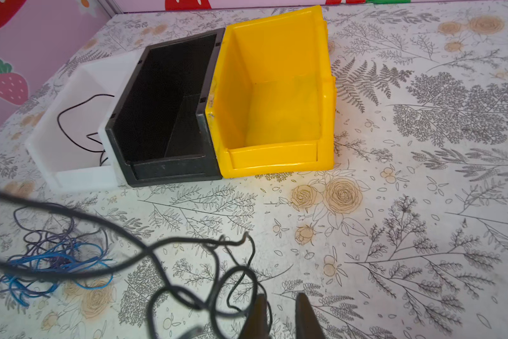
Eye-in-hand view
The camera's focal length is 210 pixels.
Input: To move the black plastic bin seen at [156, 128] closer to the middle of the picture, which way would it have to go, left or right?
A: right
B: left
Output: A: right
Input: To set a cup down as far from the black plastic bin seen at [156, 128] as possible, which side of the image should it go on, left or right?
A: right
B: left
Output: A: right
